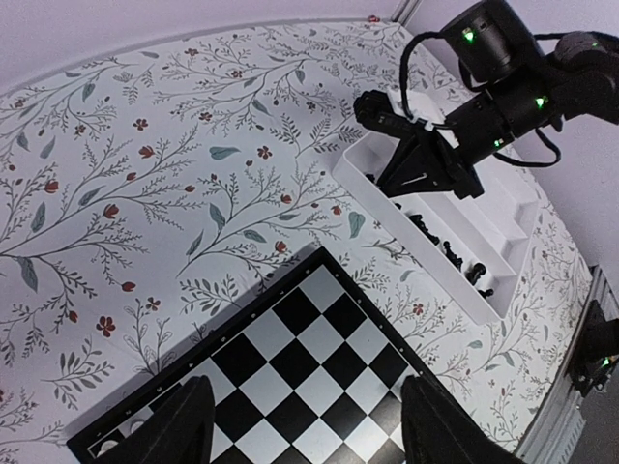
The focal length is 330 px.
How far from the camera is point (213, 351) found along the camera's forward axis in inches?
9.28

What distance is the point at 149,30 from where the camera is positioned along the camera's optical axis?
0.37 m

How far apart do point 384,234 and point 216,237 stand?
0.18 meters

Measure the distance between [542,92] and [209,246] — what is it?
32.8 centimetres

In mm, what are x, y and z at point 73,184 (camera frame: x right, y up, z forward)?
(-226, 42, 264)

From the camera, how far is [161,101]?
0.34m

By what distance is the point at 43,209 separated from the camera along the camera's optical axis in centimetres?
24.3

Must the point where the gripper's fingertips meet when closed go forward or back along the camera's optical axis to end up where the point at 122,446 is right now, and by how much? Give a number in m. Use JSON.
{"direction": "back", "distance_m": 0.040}

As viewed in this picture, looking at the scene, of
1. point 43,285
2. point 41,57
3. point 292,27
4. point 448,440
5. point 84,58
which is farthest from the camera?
point 292,27

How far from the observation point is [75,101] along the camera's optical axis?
0.980ft

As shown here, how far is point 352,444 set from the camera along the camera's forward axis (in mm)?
234

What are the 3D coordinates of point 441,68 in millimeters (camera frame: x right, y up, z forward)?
(281, 332, 595)

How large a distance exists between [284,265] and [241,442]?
0.16 metres

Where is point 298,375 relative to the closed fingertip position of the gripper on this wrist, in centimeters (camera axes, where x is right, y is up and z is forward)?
(-0.7, -6.8, 15.4)

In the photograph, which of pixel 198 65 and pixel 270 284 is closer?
pixel 270 284

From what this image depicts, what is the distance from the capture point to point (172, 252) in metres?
0.27

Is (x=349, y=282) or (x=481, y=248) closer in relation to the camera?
(x=349, y=282)

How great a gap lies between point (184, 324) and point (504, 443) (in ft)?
1.27

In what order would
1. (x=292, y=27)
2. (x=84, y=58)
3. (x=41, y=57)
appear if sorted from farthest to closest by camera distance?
1. (x=292, y=27)
2. (x=84, y=58)
3. (x=41, y=57)

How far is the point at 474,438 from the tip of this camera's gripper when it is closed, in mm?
53

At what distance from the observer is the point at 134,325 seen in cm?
23.7

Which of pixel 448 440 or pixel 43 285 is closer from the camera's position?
pixel 448 440

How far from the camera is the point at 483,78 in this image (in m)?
0.24

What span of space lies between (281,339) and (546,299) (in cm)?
42.7

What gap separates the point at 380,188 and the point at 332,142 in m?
0.09

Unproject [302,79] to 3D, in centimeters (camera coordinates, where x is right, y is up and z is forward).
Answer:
(-0.6, 20.4, 42.5)

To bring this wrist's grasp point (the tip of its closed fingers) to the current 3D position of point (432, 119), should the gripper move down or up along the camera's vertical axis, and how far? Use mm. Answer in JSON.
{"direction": "up", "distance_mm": 144}
